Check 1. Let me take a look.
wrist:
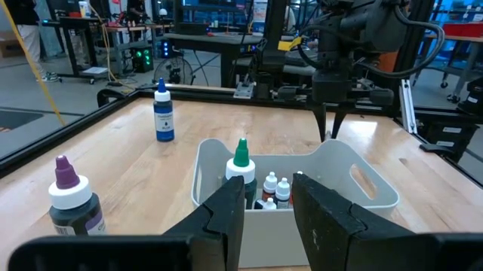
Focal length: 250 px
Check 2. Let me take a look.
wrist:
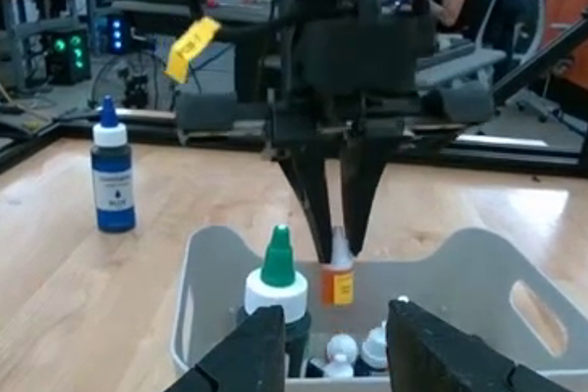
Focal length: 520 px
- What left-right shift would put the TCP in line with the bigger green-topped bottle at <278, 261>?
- 13 mm to the left.
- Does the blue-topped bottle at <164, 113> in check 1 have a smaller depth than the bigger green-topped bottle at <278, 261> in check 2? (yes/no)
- No.
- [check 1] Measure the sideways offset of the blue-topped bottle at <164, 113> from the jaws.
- 154 mm to the left.
